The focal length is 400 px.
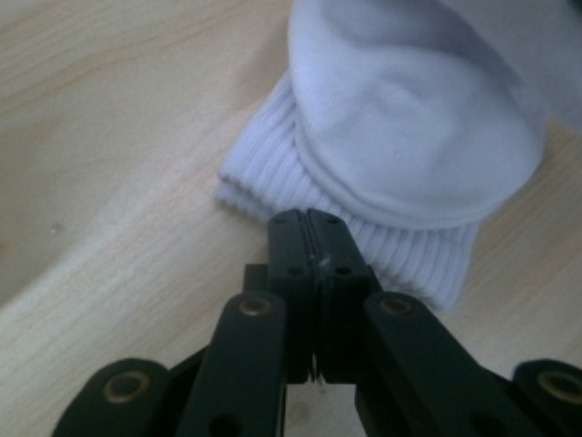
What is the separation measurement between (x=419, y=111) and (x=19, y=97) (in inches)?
4.32

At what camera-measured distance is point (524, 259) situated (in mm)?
136

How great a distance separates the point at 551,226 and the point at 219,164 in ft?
0.378

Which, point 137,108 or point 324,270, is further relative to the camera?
point 137,108

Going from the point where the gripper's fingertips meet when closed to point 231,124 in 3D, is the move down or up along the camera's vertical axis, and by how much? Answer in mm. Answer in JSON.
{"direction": "up", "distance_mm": 36}

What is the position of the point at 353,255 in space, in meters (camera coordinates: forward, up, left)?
(0.073, -0.007, -0.011)

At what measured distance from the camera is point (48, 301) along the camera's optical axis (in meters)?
0.102

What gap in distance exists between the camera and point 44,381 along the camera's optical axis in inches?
3.89

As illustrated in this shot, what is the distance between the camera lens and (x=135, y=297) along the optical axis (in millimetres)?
107

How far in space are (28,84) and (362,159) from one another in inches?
3.79

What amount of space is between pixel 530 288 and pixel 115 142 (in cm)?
14.0

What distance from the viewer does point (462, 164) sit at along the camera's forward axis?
102 millimetres

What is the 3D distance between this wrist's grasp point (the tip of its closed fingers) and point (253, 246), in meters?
0.014

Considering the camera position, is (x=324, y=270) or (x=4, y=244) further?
(x=4, y=244)

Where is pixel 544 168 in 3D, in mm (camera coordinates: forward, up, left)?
(144, 18, -89)

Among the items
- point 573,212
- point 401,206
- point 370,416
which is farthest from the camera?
point 573,212

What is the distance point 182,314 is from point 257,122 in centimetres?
5.6

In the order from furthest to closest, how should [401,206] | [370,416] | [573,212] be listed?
[573,212] → [401,206] → [370,416]

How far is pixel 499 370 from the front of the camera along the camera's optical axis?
0.128 metres

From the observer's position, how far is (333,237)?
80 millimetres

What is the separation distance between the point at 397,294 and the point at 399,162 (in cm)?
4.3

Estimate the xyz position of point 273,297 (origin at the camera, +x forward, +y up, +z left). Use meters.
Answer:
(0.061, -0.012, 0.003)

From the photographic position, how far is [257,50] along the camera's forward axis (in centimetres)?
12.5

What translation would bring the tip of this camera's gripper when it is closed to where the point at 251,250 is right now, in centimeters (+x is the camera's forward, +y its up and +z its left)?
(0.2, -0.2, 1.4)

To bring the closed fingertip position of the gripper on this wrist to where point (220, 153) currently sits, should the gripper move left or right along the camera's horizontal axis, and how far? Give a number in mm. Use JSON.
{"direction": "left", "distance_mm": 23}

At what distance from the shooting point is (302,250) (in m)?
0.074

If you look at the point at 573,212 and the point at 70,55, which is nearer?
the point at 70,55
